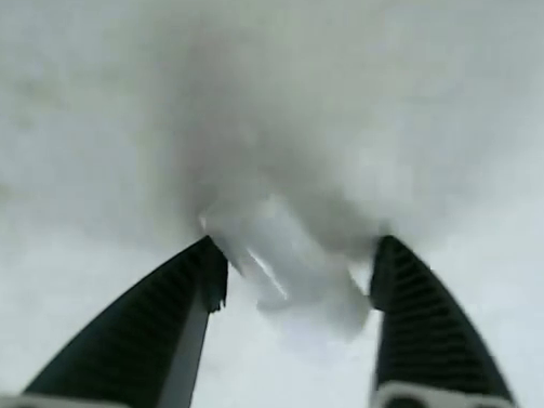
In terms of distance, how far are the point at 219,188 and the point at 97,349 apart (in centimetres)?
4.8

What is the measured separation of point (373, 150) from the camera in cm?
11.9

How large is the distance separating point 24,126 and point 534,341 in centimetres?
15.6

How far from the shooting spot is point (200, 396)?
166 mm

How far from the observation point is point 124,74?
10.7cm

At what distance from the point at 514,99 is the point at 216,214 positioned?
0.249 feet

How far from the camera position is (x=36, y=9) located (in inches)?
3.92

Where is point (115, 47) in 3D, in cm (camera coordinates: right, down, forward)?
(-3.4, -3.4, 10.4)

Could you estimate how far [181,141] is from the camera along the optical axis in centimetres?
11.6

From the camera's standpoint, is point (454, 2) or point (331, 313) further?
point (331, 313)

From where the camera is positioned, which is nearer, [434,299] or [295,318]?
[434,299]

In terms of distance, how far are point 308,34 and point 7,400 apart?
8.8 centimetres

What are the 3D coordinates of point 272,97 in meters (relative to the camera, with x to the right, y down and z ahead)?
(0.000, -0.024, 0.111)

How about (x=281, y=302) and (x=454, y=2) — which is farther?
(x=281, y=302)

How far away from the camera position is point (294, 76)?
10.9 centimetres

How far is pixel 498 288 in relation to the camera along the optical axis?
141mm

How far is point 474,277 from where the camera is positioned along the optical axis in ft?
0.455
